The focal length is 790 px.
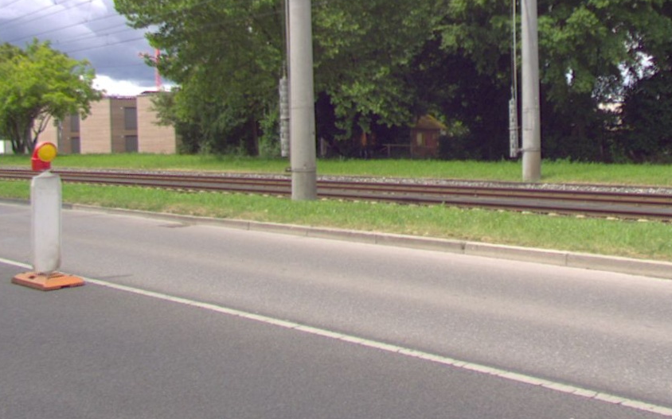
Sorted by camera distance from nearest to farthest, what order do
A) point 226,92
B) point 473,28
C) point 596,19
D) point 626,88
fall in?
1. point 596,19
2. point 473,28
3. point 626,88
4. point 226,92

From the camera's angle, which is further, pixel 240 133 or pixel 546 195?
pixel 240 133

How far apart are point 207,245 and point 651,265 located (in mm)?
6192

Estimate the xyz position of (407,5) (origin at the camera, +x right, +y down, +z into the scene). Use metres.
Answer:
(3.08, -8.55, 33.47)

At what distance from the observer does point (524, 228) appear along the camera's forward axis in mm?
10218

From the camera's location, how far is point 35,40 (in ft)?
200

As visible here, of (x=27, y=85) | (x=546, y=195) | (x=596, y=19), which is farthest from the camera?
(x=27, y=85)

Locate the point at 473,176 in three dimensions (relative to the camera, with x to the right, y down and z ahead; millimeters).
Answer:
(4084, -965, 23311)

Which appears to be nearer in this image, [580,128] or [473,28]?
[473,28]

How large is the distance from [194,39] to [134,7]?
4614 mm

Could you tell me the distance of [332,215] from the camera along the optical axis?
1285 cm

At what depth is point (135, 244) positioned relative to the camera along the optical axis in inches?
472

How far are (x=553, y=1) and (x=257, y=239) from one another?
21.5m

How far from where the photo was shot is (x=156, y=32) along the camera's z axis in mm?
37487

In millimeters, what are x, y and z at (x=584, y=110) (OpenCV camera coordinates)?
(10728, -4124, 33319)

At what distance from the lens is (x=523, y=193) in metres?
18.8

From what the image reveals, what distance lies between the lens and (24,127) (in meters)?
62.3

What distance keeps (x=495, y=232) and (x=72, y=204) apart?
11.3 meters

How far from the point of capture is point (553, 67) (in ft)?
95.3

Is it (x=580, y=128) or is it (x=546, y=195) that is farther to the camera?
(x=580, y=128)

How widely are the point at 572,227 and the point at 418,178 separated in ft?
48.6

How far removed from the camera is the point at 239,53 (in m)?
41.1

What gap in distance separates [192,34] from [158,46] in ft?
8.77
